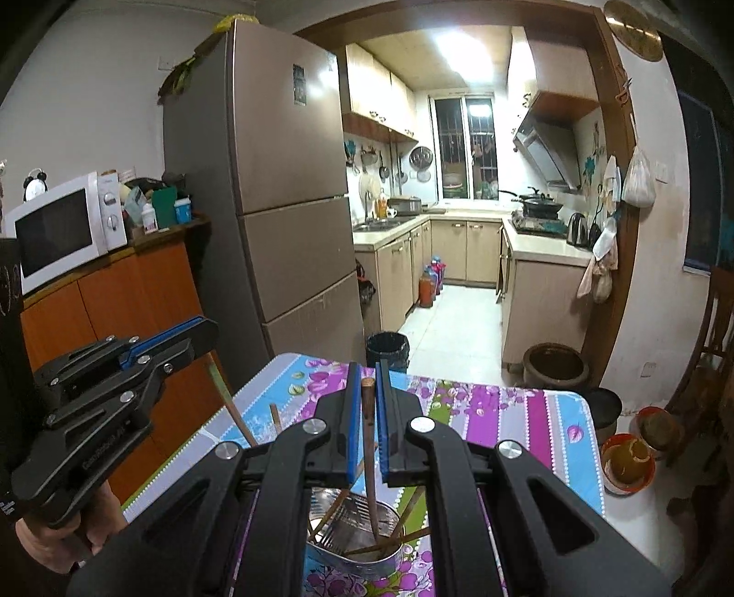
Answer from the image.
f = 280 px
### How far off is the fridge at <285, 184> from whoever took this picture in m? Digits only.
0.8

### Could you estimate how far the brown clay jar at <555, 365> is from the camera in m? Digits only.
1.3

### what is distance of the floral striped cloth at <505, 413> to the camera
Use m. Digits only.
0.5

### which one closer to camera, the surface at <207, 242> or the surface at <379, 241>?
surface at <207, 242>

### Does the gap between the lens and the surface at <531, 341> exceed 0.8 metres? Answer yes or no.
Yes

### Give me the range from the camera to the surface at <393, 259>. Use m. Digits only.
1.9

### Say whether the surface at <547, 272> sits closer to the lens than the surface at <453, 351> does. Answer yes or no.
Yes

### Estimate the camera's range to the surface at <551, 169>. Use m. Digits only.
1.7

